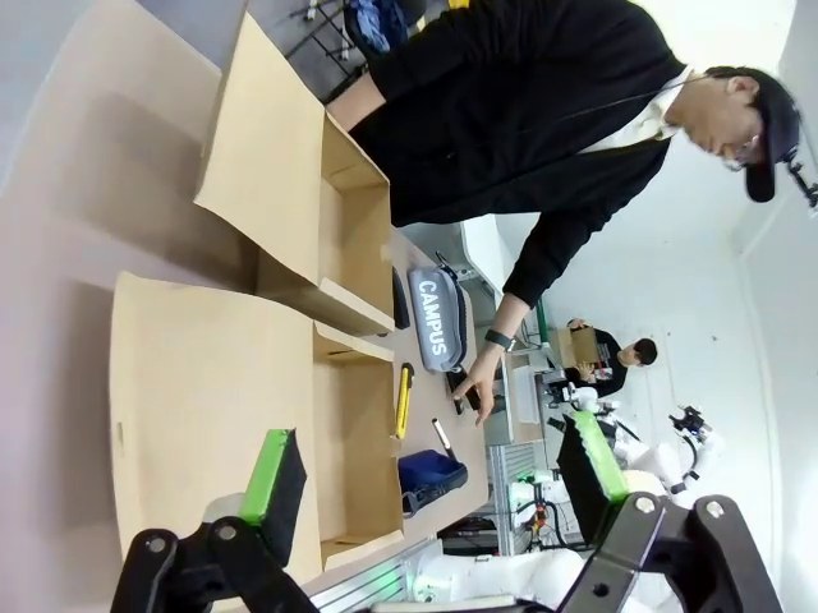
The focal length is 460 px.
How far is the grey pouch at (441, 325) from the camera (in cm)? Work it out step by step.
Physical size ≈ 21.6 cm
Opposite edges: (432, 267), (449, 370)
Size in pixels = √((449 - 432)² + (370 - 267)²) = 104 px
Depth = focal length · physical size / size in pixels = 460 · 21.6 / 104 = 95.5 cm
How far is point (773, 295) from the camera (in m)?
2.456
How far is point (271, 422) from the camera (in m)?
0.359
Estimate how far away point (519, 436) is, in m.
2.028
